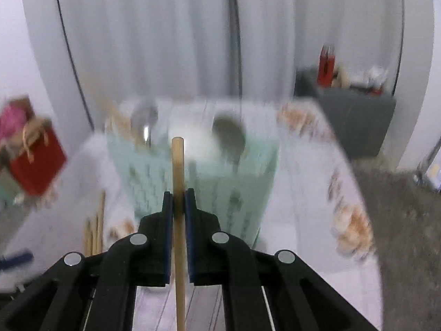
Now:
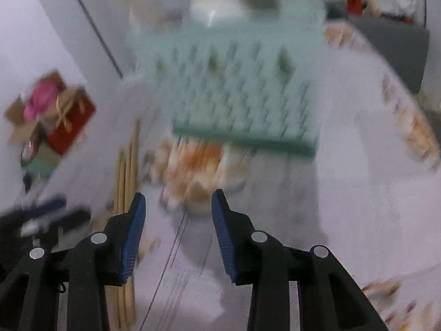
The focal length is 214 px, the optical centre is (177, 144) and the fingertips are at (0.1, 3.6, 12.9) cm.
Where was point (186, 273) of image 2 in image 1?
out of view
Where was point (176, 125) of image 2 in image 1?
[139, 212]
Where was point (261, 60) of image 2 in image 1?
[217, 193]
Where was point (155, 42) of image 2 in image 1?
[131, 155]
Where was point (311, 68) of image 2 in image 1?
[256, 204]
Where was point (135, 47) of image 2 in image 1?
[114, 152]
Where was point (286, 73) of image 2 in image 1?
[236, 204]
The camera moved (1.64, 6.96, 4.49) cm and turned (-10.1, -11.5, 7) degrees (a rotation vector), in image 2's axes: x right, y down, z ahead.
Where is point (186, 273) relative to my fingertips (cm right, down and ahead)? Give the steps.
Match in image 1: out of view, so can't triangulate
Depth by eye ≈ 16.1 cm
Right of the camera ≈ 0.8 cm
Down from the camera ≈ 11.2 cm
Offset = (right, down, depth) - fingertips = (0.8, 11.2, 16.1) - (0.1, 3.6, 12.9) = (0.7, 7.6, 3.2) cm
Would the fingertips close on that exact spot? no
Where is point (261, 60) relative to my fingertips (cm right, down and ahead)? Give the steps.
Match in image 1: (217, 193)
Lens distortion: too large to triangulate
Depth by eye ≈ 14.6 cm
Right of the camera ≈ 6.5 cm
Down from the camera ≈ -6.4 cm
Offset = (right, down, depth) - fingertips = (6.5, -6.4, 14.6) - (0.1, 3.6, 12.9) = (6.4, -10.0, 1.7) cm
Would the fingertips close on that exact spot? no
